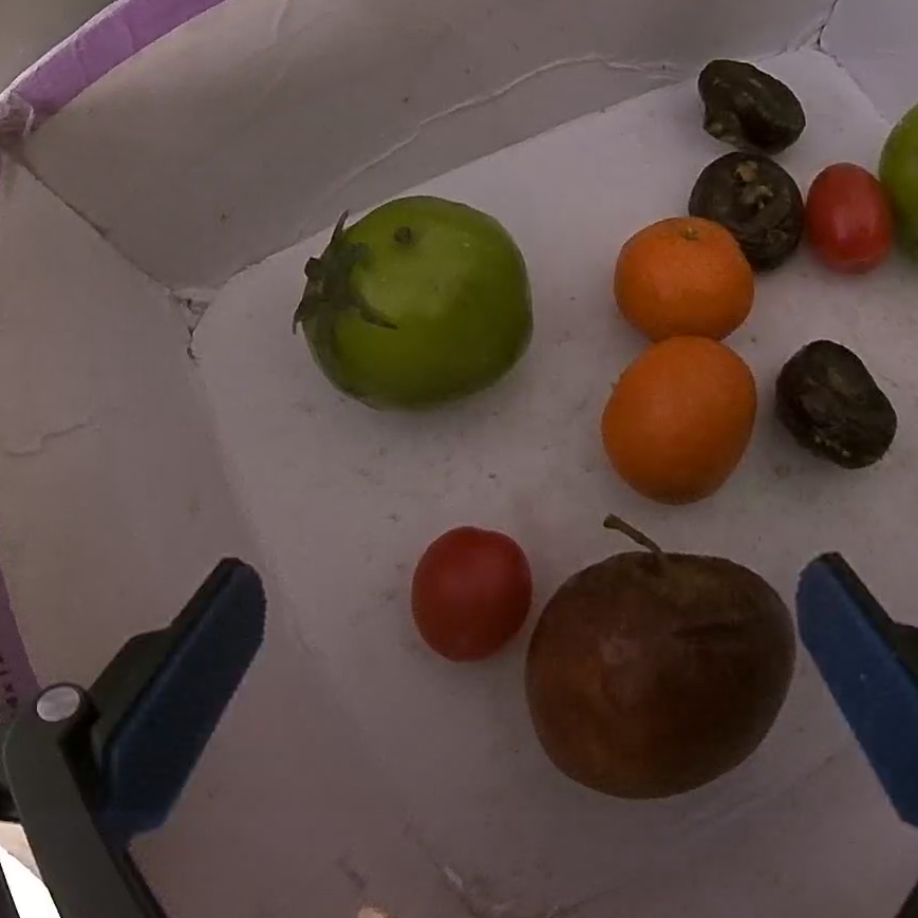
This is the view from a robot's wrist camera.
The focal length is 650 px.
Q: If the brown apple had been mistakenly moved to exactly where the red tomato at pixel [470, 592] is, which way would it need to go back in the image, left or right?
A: right
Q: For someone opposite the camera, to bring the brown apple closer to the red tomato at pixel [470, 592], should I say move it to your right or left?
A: right
